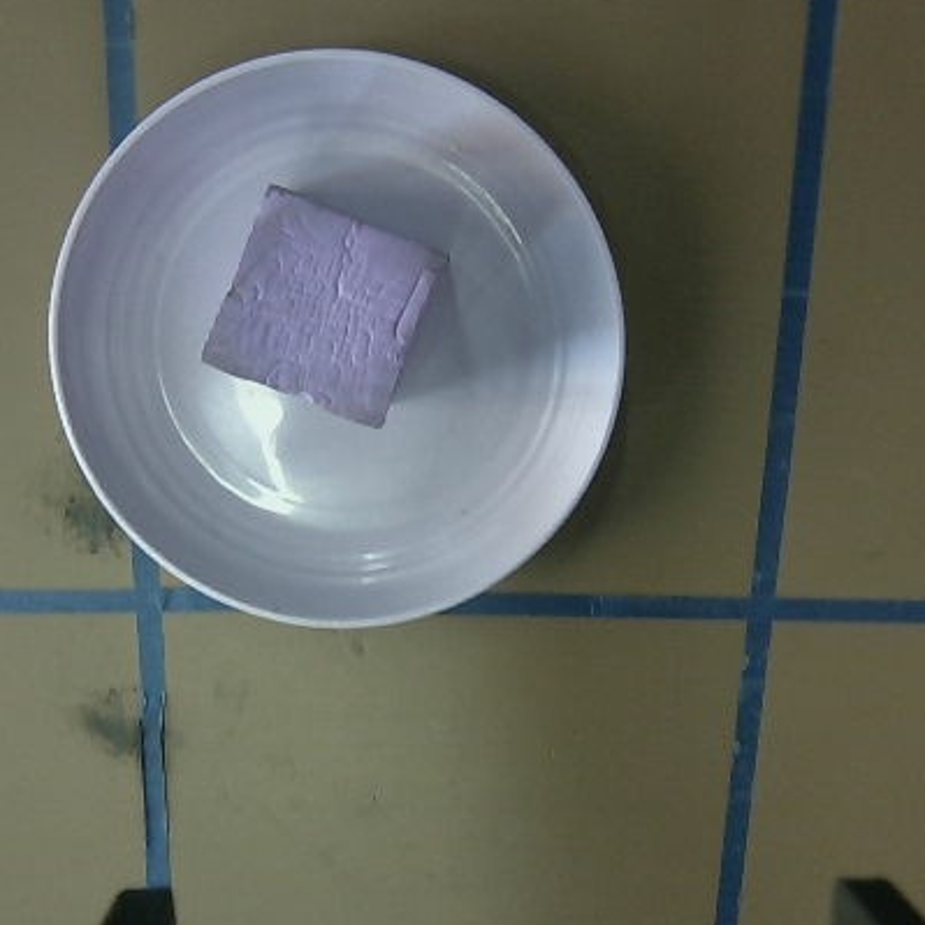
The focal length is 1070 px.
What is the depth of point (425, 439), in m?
0.399
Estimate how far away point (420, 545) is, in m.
0.405
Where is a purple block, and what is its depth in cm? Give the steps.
Pixel: (321, 311)
Edge pixels: (238, 273), (411, 341)
Apparent size = √((411 - 238)² + (341 - 273)²) = 186 px
Actual size ≈ 5.8 cm
Distance from the camera = focal length · actual size / apparent size = 1070 · 5.8 / 186 = 33.4 cm
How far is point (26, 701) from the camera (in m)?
0.429
